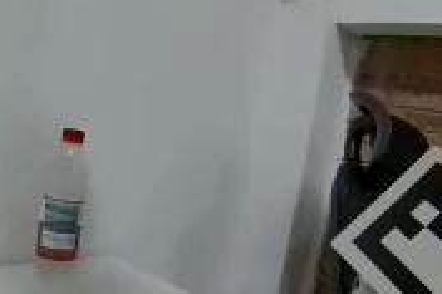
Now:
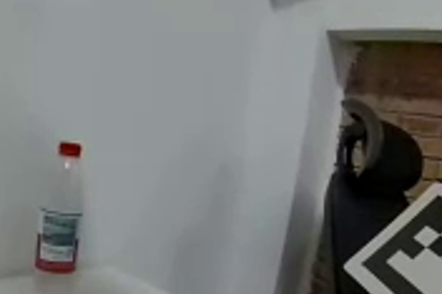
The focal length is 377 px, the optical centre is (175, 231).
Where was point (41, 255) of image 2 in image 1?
[42, 242]
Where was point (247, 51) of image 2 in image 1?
[254, 43]
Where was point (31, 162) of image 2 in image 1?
[33, 150]
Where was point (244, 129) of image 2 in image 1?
[251, 122]
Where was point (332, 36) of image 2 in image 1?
[341, 29]
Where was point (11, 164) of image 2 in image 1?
[13, 152]
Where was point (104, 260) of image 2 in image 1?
[106, 249]
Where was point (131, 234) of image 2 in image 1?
[135, 226]
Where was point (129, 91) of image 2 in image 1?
[134, 80]
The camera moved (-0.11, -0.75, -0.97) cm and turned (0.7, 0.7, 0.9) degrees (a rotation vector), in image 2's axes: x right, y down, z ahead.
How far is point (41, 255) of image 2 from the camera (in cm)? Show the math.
Match in image 1: (42, 242)
Lens distortion: small
Corrected for the turn = (42, 242) rotated by (-0.7, -0.7, -0.9) degrees = (37, 249)
Parallax in y = 249 - 255 = -6 px, too small to triangulate
Depth: about 55.6 cm
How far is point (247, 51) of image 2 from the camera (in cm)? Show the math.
Match in image 1: (254, 43)
Lens distortion: too large to triangulate
Depth: about 99.5 cm
